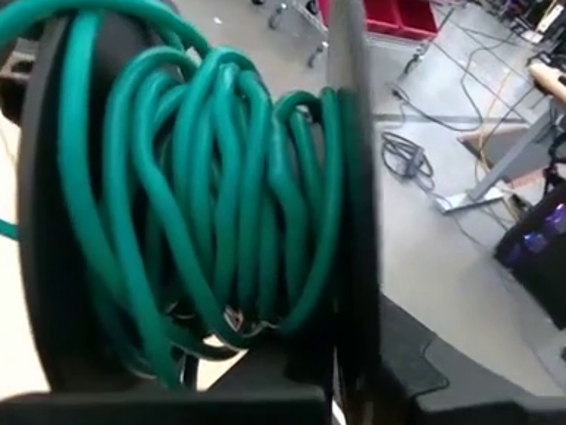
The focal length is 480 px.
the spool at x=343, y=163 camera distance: 8.2 cm
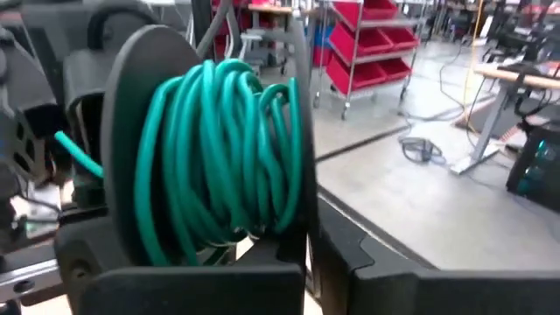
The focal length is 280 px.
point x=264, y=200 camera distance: 8.3 cm
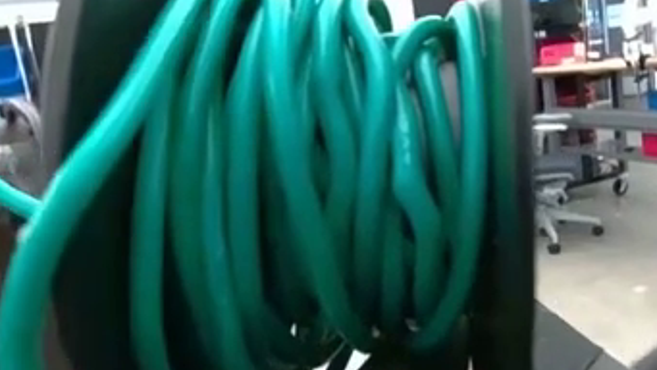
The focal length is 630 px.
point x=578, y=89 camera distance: 375.3 cm
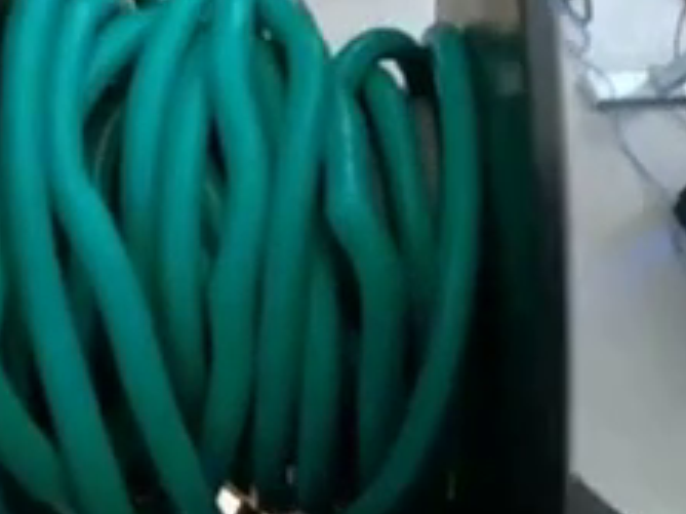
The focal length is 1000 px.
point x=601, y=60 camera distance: 252.0 cm
